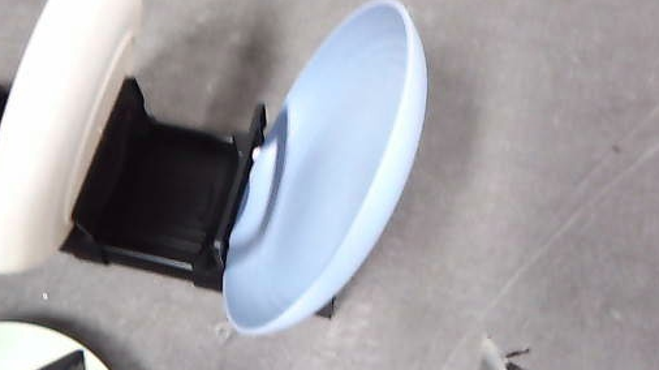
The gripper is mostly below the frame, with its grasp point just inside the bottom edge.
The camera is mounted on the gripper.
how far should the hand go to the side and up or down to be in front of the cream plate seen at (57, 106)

Slide 0.103 m to the left and 0.038 m up.

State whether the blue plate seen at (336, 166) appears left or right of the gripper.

From what I can see, right.

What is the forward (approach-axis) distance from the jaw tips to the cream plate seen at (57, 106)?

About 0.155 m.

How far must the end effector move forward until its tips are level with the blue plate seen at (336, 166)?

Looks like 0.230 m.

